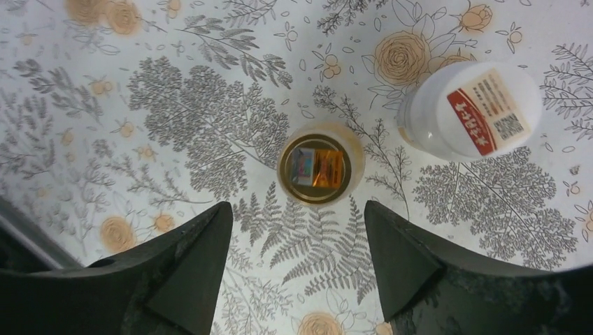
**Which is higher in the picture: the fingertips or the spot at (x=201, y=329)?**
The fingertips

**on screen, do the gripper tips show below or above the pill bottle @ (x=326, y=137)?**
Below

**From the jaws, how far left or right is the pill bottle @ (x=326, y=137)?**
14 millimetres to the right

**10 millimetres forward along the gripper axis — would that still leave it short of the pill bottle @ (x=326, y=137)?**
Yes

